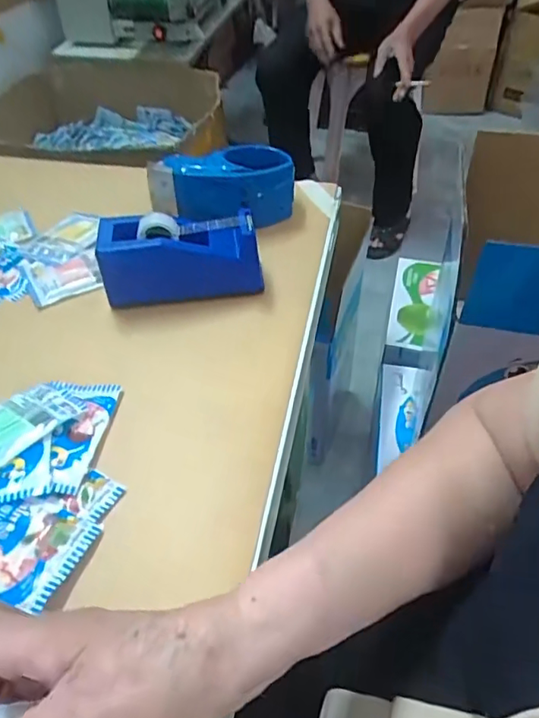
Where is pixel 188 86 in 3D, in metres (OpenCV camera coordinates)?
(-0.207, -0.697, 1.392)

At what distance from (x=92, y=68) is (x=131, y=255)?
1.223m

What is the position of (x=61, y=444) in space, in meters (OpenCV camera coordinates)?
(-0.155, 0.064, 0.406)

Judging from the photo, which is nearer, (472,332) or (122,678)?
(122,678)

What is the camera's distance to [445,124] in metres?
2.009

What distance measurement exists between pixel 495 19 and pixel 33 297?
6.462 feet

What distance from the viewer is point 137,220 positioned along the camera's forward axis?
1.674 feet

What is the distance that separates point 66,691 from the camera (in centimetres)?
22.4

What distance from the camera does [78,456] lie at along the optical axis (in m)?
0.401

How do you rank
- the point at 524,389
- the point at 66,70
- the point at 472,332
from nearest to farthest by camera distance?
the point at 524,389 → the point at 472,332 → the point at 66,70

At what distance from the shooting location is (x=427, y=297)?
115.7 centimetres

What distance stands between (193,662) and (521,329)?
18.65 inches

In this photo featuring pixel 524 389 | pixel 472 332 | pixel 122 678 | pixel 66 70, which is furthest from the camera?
pixel 66 70

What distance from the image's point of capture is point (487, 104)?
2.076 meters

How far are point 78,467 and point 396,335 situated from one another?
81.5cm

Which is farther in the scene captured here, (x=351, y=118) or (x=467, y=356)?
(x=351, y=118)

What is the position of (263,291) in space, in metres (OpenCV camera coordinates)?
(-0.006, -0.067, 0.534)

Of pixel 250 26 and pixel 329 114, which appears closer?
pixel 329 114

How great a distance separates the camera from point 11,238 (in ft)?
1.962

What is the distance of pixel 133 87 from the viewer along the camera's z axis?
1.466 metres

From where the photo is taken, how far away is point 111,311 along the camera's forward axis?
52.7cm

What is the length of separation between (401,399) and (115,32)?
1204mm

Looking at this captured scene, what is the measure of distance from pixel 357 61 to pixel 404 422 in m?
0.986
